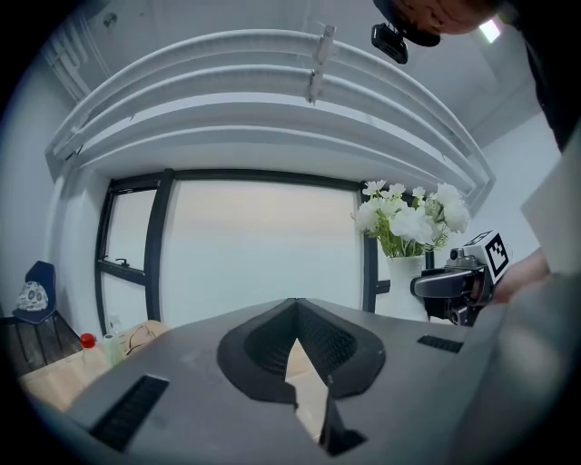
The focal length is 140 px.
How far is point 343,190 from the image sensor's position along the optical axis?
110.6cm

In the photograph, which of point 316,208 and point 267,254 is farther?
point 316,208

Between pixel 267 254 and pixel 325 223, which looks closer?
pixel 267 254

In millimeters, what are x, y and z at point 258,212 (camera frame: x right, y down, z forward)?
(-249, -148, 966)

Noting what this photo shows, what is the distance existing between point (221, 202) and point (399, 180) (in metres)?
1.440

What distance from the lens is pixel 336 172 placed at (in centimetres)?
96.4

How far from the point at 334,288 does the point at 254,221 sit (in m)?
0.760

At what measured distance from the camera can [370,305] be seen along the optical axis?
0.898m

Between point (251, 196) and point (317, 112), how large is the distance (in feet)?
2.373

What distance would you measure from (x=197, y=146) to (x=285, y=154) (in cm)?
55.4

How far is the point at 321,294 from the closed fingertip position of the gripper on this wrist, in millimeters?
934

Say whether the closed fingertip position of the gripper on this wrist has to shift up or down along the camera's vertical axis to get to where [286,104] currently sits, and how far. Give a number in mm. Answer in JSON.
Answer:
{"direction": "up", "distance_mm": 804}

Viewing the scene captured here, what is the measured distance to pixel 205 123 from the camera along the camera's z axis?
675 millimetres

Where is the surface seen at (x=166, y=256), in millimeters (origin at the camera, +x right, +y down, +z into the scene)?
(-938, 178, 803)

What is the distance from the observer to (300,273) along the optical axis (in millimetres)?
936

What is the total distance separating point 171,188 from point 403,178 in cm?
189.0

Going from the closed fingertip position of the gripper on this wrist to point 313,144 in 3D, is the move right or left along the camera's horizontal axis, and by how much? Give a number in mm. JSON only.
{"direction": "right", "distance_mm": 116}

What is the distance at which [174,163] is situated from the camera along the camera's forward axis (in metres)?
0.767

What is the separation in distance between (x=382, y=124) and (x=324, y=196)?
68.8 centimetres

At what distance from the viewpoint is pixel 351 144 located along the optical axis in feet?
2.678

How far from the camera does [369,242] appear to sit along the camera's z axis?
0.983 meters

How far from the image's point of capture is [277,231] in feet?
3.157

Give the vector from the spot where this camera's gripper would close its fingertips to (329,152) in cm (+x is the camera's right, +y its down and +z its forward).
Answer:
(21.3, -54.7, 64.8)

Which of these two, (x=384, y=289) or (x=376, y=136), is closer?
(x=376, y=136)

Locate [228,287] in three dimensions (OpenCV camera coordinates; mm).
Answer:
(-435, 370, 844)
